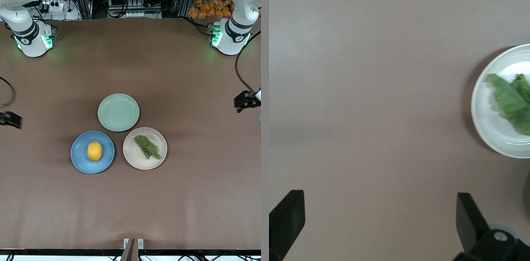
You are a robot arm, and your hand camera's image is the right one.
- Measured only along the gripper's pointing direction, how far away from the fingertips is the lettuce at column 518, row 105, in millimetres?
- Around 273 millimetres.
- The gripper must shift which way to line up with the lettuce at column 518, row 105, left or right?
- Right.
